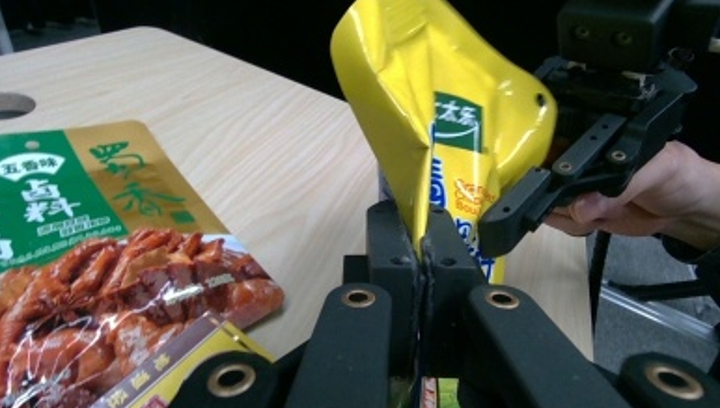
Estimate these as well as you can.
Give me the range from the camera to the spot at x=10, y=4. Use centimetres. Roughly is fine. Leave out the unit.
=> 169
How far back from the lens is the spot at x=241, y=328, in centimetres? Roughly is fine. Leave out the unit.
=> 24
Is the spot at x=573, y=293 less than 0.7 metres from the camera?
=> Yes.
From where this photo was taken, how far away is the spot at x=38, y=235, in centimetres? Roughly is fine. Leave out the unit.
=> 25
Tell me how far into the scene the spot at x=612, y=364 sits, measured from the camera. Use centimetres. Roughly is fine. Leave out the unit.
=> 104
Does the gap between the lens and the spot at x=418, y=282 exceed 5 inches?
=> No.
